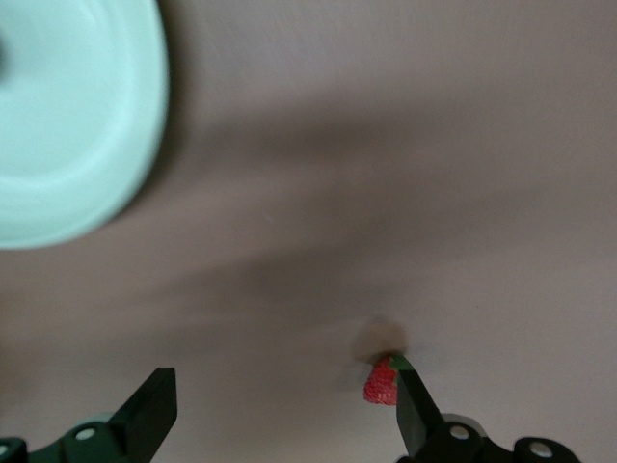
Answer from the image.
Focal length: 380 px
If the robot shifts sideways to the camera's left, does it go toward or away from the round shallow plate at (84, 62)?
a: away from b: toward
-> b
If I rotate the picture 90 degrees clockwise, is the gripper above or below the strawberry at (380, 388)?
a: below b: above
-> b
